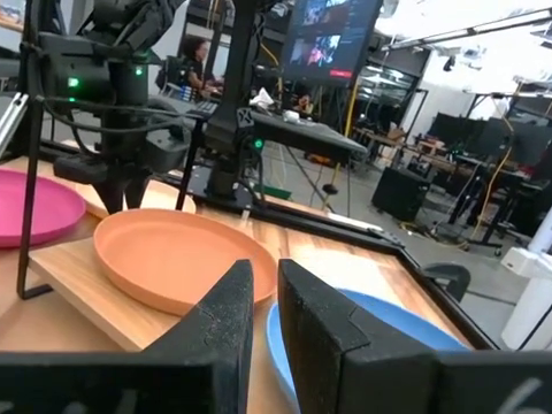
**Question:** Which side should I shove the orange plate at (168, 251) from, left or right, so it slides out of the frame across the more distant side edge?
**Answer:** Left

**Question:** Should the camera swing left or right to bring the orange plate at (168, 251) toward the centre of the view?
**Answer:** Left

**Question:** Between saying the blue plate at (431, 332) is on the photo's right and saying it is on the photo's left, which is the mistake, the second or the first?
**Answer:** The second

